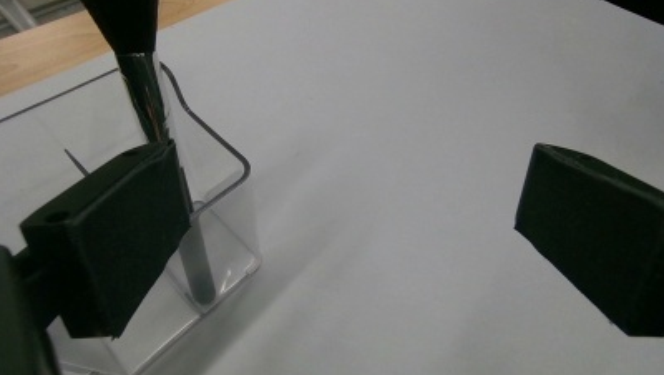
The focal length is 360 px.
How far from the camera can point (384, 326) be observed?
0.19m

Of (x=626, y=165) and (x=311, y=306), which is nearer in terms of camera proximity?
(x=311, y=306)

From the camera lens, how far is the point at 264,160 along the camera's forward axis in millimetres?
243

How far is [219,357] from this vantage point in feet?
0.57

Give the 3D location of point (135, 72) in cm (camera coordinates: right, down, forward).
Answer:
(-6.8, -4.0, 12.5)

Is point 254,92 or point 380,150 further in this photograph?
point 254,92

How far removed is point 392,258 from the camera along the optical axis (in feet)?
0.69

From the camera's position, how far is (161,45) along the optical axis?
299 millimetres

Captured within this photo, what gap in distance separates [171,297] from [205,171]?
2.12 inches

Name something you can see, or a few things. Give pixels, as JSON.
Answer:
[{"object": "clear plastic holder", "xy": [216, 233]}]

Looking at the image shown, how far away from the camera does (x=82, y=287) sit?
0.195 feet

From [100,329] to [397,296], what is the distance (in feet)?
0.53

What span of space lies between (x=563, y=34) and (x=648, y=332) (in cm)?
39.3

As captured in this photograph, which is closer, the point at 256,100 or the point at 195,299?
the point at 195,299

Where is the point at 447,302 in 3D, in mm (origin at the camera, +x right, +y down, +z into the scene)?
(64, 64, 199)

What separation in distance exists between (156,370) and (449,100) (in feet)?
0.89

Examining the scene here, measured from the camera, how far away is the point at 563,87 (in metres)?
0.32

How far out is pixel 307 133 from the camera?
0.26m
